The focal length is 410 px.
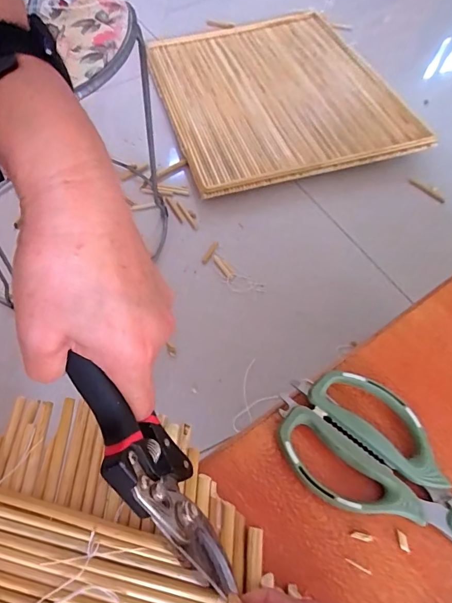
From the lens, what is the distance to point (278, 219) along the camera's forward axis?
30.09 inches

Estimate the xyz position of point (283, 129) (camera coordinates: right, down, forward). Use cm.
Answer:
(9.7, -33.2, 87.9)

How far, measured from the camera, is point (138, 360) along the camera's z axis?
0.187 m

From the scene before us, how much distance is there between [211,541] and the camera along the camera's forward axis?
231 millimetres

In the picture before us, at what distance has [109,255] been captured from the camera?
0.174m

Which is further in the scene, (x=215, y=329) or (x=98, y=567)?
(x=215, y=329)

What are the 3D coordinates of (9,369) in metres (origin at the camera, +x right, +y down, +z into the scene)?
(-0.343, 0.107, 0.577)

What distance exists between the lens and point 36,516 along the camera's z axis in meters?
0.235

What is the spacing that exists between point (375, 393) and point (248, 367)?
284 mm

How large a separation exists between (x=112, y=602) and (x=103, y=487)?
0.220 ft

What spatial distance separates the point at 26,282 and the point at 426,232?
2.601 feet

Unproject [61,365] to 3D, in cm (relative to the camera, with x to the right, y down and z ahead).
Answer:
(-8.3, 3.2, 18.8)

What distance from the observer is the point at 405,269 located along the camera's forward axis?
856 mm

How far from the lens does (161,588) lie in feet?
0.738

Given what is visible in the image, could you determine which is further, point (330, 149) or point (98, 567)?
point (330, 149)

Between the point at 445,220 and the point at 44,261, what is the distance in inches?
31.15

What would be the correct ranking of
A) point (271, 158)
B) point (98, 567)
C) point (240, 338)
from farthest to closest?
point (271, 158)
point (240, 338)
point (98, 567)

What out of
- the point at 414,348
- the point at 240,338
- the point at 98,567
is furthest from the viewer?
the point at 240,338

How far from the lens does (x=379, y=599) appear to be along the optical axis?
0.256 m

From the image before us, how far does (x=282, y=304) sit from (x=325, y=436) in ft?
1.221

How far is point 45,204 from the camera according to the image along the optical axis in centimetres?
16.0

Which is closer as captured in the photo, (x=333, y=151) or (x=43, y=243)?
(x=43, y=243)
